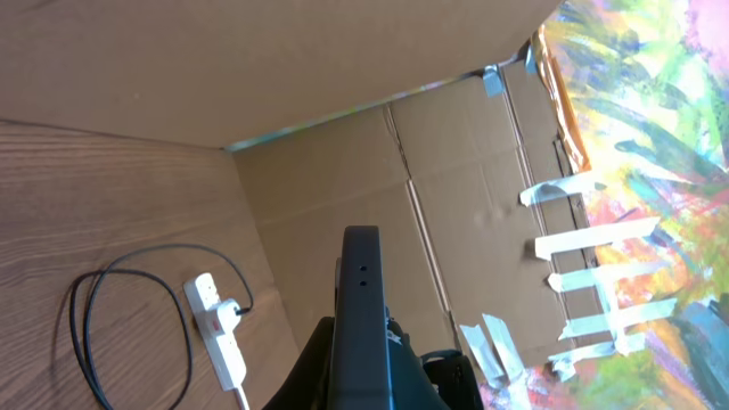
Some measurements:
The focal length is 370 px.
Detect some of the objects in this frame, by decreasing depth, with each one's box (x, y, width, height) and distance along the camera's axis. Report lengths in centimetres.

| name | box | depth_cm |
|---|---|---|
| brown cardboard box | [234, 62, 365, 304] | 98.3 |
| white power plug | [183, 273, 65, 137] | 61.4 |
| brown cardboard box | [0, 0, 559, 148] | 46.8 |

